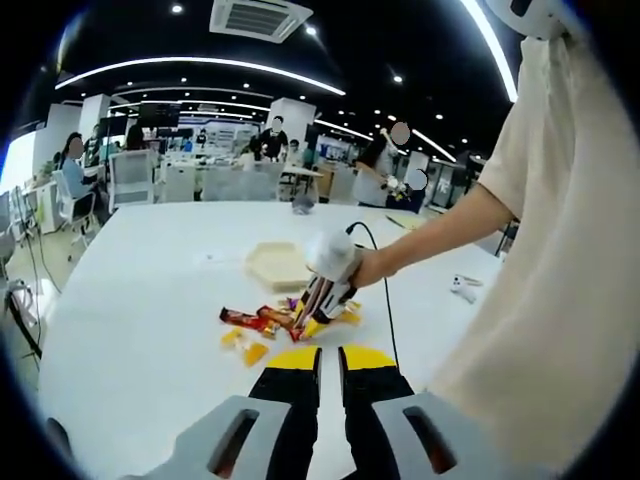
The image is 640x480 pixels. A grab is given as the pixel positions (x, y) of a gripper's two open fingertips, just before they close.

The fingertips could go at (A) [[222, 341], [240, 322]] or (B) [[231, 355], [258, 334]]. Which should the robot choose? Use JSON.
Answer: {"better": "B", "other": "finger_hits_object"}

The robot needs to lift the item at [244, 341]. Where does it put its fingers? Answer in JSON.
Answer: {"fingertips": [[235, 355], [255, 336]]}

